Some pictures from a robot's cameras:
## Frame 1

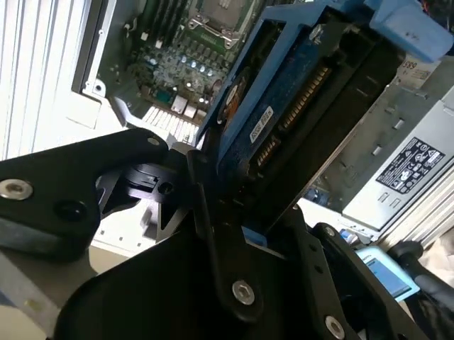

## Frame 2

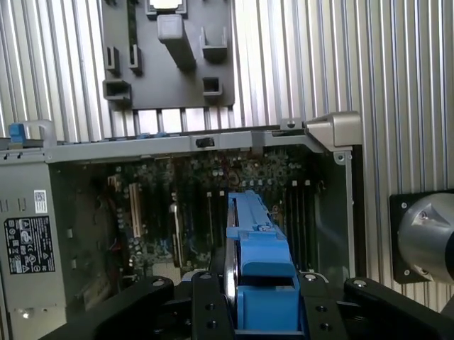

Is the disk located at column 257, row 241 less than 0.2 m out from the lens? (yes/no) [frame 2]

Yes

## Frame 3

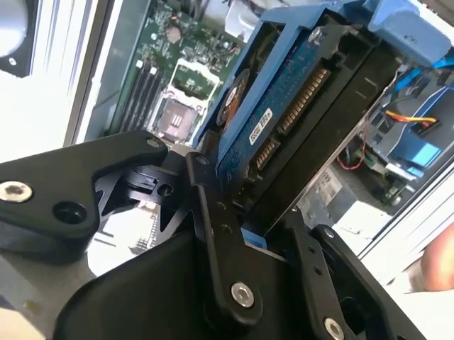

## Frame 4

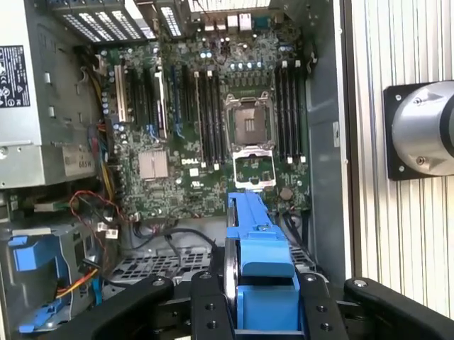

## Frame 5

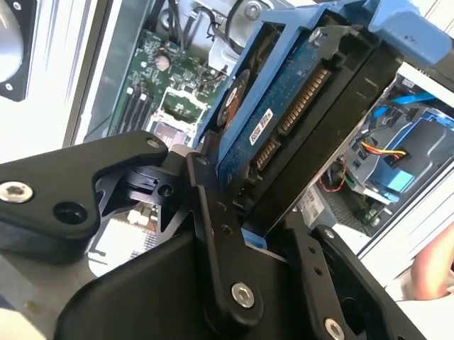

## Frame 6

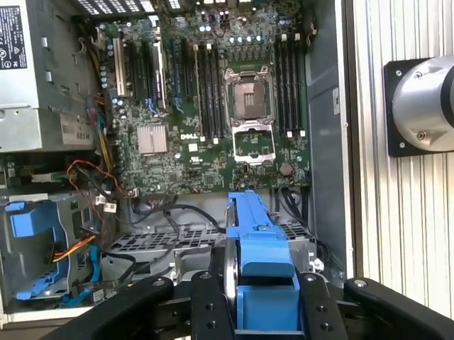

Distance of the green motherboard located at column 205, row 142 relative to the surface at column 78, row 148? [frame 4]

0.182 m

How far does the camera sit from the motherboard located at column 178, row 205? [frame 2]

0.391 m

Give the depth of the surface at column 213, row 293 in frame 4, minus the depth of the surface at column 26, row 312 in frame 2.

-0.218 m

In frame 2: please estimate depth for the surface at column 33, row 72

0.450 m

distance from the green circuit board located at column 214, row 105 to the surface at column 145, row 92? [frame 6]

0.111 m

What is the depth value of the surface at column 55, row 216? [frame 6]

0.358 m

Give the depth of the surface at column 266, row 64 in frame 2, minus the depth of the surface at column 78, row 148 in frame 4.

0.077 m

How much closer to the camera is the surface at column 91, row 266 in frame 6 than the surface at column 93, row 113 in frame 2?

0.082 m

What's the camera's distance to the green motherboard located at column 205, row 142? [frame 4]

0.448 m

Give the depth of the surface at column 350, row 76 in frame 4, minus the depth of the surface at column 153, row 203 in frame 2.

-0.153 m

